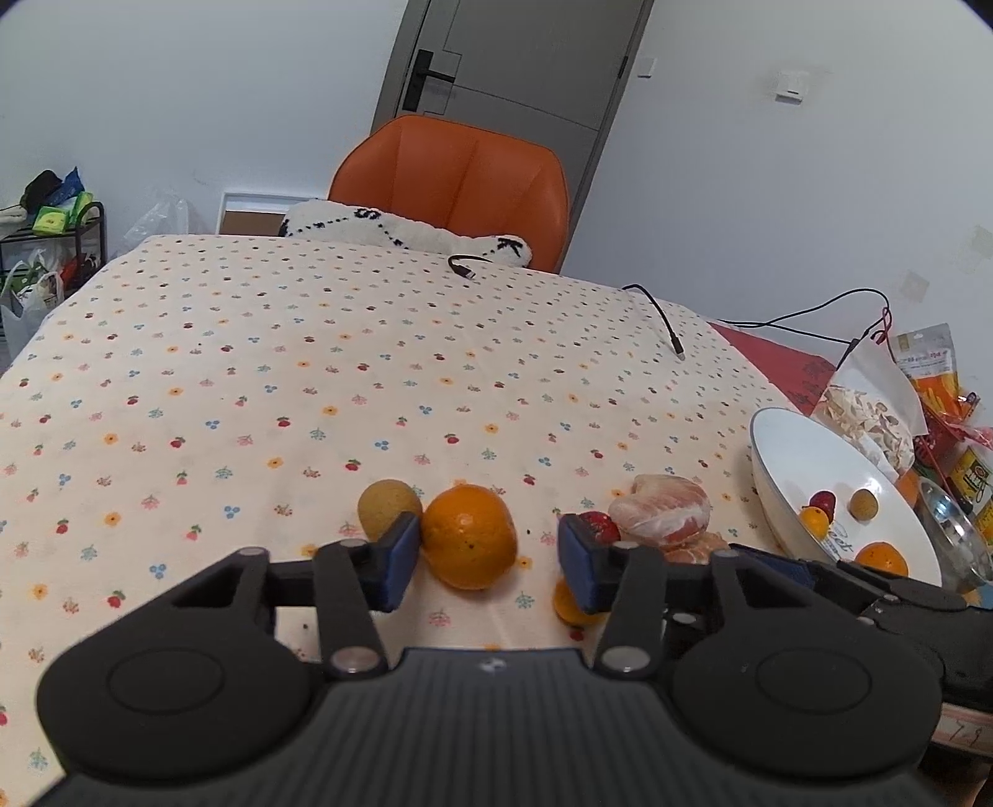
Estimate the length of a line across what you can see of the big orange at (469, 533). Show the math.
Physical size ≈ 4.0 cm
Opposite edges: (469, 483), (469, 591)
Size in the image = 591 - 483 = 108 px
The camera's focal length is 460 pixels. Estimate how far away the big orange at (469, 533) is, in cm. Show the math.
Depth = focal length * physical size / size in the image = 460 * 4.0 / 108 = 17.0 cm
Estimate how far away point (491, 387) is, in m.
0.299
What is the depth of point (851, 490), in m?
0.309
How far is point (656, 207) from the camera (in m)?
1.348
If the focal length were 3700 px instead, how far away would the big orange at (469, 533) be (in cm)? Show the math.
Depth = focal length * physical size / size in the image = 3700 * 4.0 / 108 = 137.0 cm
